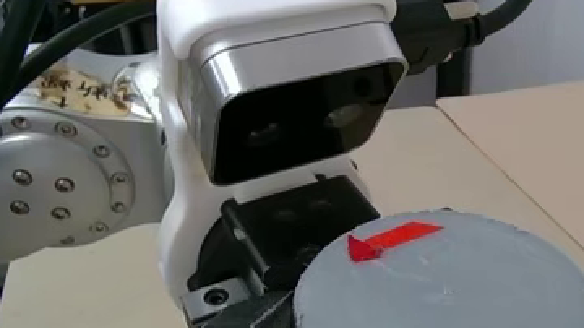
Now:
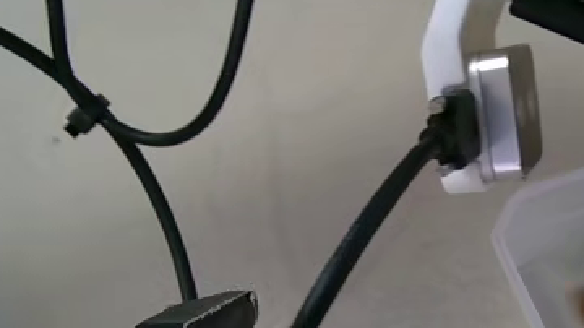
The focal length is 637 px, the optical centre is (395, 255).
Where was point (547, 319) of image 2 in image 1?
out of view
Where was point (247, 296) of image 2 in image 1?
on the gripper
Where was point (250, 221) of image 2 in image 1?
out of view
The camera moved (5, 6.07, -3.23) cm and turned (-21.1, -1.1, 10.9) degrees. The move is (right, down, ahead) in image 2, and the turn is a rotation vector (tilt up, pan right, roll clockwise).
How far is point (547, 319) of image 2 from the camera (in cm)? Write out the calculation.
In image 1: out of view, so can't triangulate
Estimated depth ≈ 28.9 cm
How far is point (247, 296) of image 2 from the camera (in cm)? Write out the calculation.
In image 1: it moves with the camera, so can't triangulate
Estimated depth ≈ 10.0 cm
